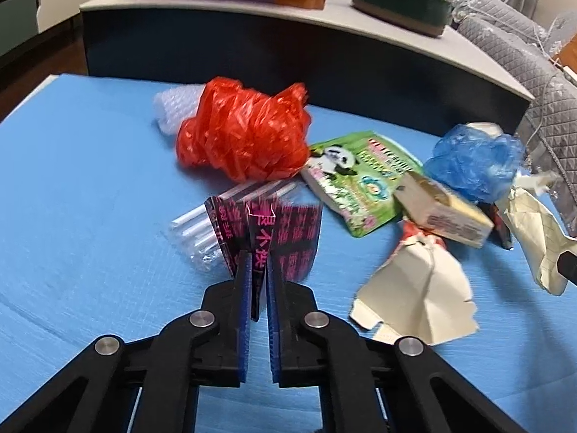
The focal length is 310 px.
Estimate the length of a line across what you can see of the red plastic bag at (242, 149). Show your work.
Real size ≈ 6.6 cm
Edges: (240, 183), (247, 87)
Apparent size = √((247 - 240)² + (183 - 87)²) = 96 px
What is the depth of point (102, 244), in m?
0.181
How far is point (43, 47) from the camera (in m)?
1.244
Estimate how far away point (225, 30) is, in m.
0.291
